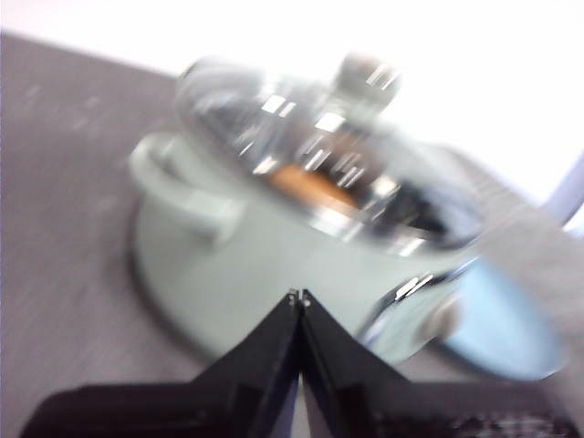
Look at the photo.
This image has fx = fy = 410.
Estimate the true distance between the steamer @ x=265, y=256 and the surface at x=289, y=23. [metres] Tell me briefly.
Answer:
As the crow flies, the steamer @ x=265, y=256 to the surface at x=289, y=23 is 0.690 metres.
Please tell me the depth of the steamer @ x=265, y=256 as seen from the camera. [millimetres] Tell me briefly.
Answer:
The depth of the steamer @ x=265, y=256 is 225 millimetres.
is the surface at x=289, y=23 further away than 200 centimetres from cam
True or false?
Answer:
false
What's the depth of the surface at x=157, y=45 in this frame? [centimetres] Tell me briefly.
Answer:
The surface at x=157, y=45 has a depth from the camera of 71.8 centimetres.
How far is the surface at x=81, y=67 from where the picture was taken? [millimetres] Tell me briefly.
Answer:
Along the camera's viewing axis, the surface at x=81, y=67 is 607 millimetres out.
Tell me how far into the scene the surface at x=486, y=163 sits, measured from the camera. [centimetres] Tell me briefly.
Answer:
The camera sees the surface at x=486, y=163 at a depth of 134.5 centimetres.
